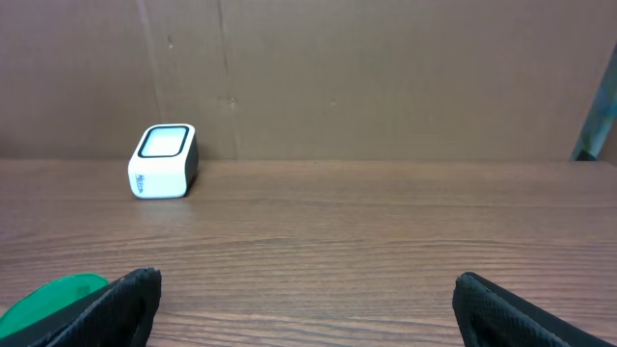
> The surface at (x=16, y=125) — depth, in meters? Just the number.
0.659
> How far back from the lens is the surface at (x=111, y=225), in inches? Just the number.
17.4
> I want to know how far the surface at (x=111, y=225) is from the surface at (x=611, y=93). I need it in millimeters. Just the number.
847
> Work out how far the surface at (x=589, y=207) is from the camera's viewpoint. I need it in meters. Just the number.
0.461
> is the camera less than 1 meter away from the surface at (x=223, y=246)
yep
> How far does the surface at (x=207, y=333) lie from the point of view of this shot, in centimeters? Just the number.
28.5
